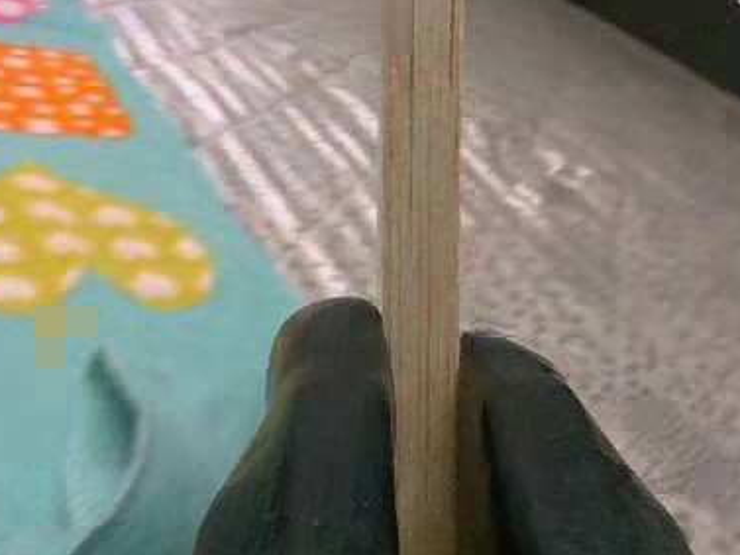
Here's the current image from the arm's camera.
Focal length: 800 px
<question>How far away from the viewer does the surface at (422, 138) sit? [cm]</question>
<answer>9.0 cm</answer>
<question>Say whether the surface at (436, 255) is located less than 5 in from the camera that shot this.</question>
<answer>Yes</answer>
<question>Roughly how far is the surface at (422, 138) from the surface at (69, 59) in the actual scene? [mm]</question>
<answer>521 mm</answer>
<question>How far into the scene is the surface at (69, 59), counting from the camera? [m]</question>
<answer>0.548 m</answer>
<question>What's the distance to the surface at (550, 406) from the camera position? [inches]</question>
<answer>3.0 in</answer>
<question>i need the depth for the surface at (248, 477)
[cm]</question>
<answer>6.8 cm</answer>
